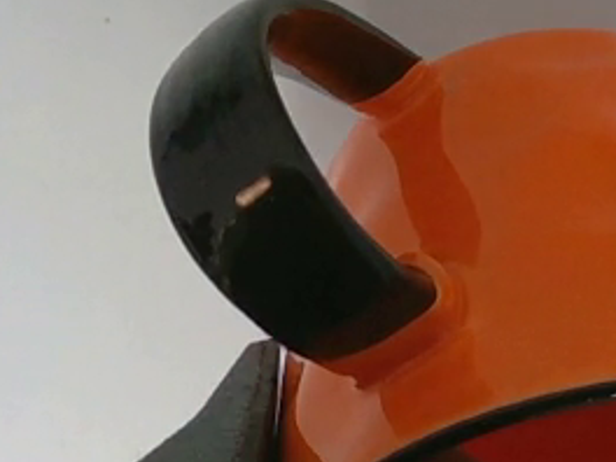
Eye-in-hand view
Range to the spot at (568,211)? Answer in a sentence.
The spot at (568,211) lies at roughly 9.9 cm from the camera.
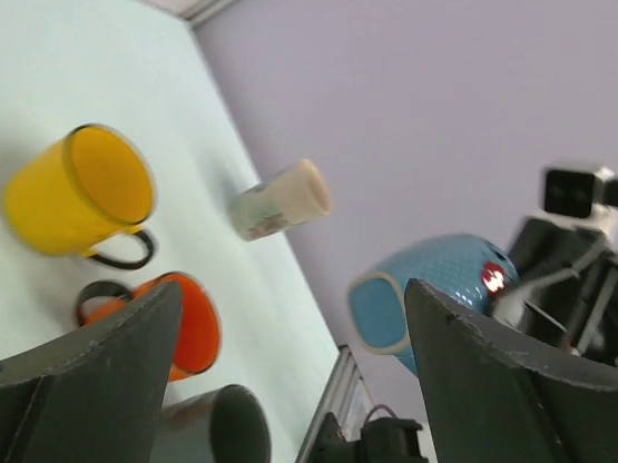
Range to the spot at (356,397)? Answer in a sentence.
The spot at (356,397) lies at roughly 85.3 cm from the camera.
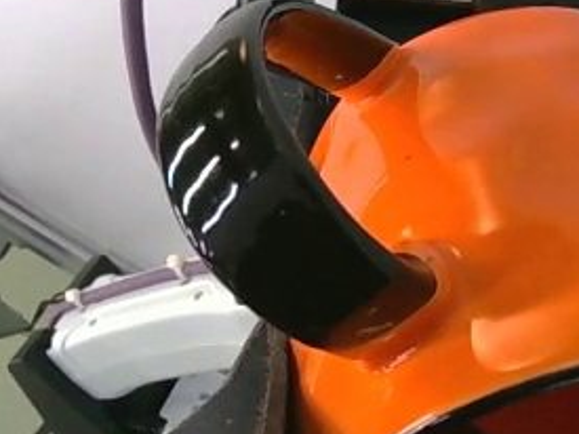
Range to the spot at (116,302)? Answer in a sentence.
The spot at (116,302) lies at roughly 47.7 cm from the camera.
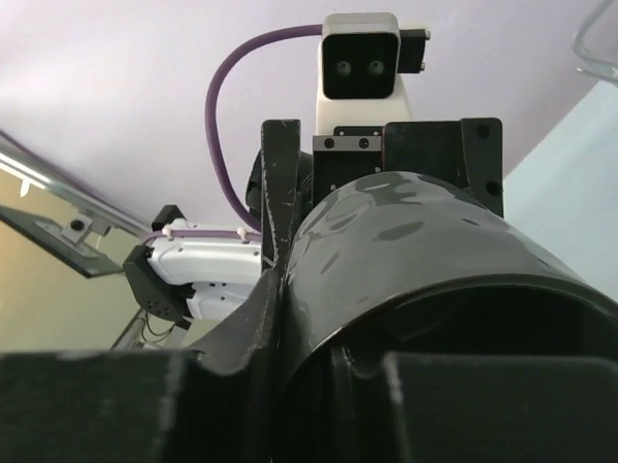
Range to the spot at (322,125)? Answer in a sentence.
The spot at (322,125) lies at roughly 23.9 cm from the camera.
